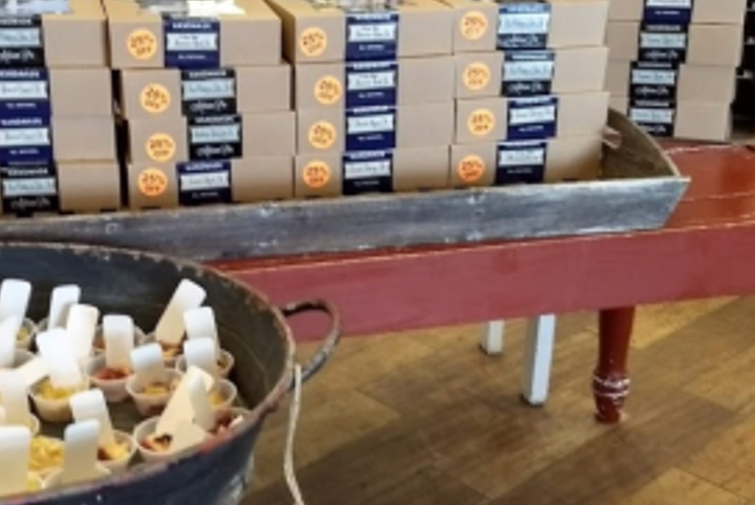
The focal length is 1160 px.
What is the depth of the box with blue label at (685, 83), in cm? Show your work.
Edge pixels: (606, 78), (735, 85)
Actual span ≈ 21.7 cm
Apparent span = √((735 - 606)² + (85 - 78)²) = 129 px
Depth = focal length × actual span / apparent span = 1160 × 21.7 / 129 = 195.1 cm
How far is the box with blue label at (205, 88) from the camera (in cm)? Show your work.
Edge pixels: (119, 94), (291, 88)
Actual span ≈ 21.8 cm
Apparent span = √((291 - 119)² + (94 - 88)²) = 172 px
Depth = focal length × actual span / apparent span = 1160 × 21.8 / 172 = 147.0 cm
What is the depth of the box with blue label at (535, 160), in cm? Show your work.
Edge pixels: (449, 167), (601, 156)
Actual span ≈ 21.4 cm
Apparent span = √((601 - 449)² + (167 - 156)²) = 152 px
Depth = focal length × actual span / apparent span = 1160 × 21.4 / 152 = 163.3 cm
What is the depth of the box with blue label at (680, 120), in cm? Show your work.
Edge pixels: (610, 108), (731, 115)
Actual span ≈ 20.5 cm
Apparent span = √((731 - 610)² + (115 - 108)²) = 121 px
Depth = focal length × actual span / apparent span = 1160 × 20.5 / 121 = 196.5 cm
